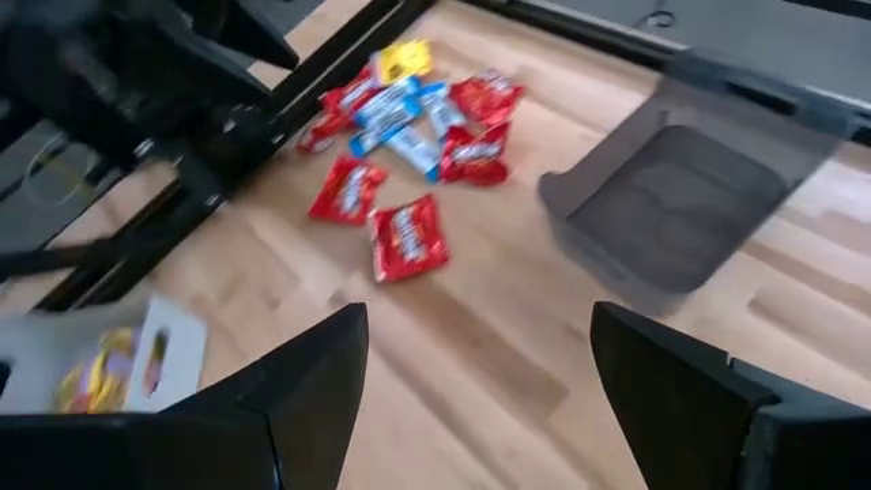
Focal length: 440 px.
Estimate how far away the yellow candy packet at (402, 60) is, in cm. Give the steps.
Physical span ~ 7.6 cm
Endpoints: (374, 69), (430, 53)
Span in the image = sqrt((430 - 374)**2 + (69 - 53)**2) = 58 px
Depth = focal length * physical span / span in the image = 440 * 7.6 / 58 = 57.7 cm
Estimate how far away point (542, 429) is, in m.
0.340
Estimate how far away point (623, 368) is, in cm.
9.0
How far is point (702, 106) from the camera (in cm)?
39.5
